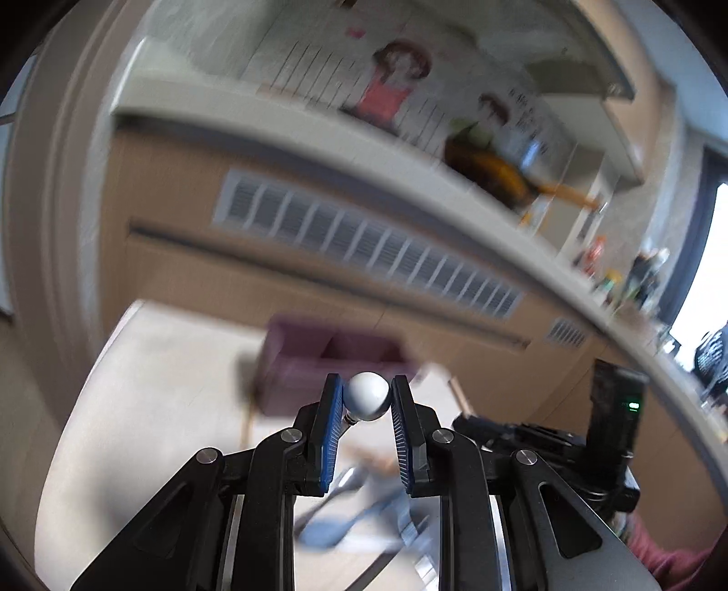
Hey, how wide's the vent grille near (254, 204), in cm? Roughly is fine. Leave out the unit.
8
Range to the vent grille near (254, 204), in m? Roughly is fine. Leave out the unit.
0.33
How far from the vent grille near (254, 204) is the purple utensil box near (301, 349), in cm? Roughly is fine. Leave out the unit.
20
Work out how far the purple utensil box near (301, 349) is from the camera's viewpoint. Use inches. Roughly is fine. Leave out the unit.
14
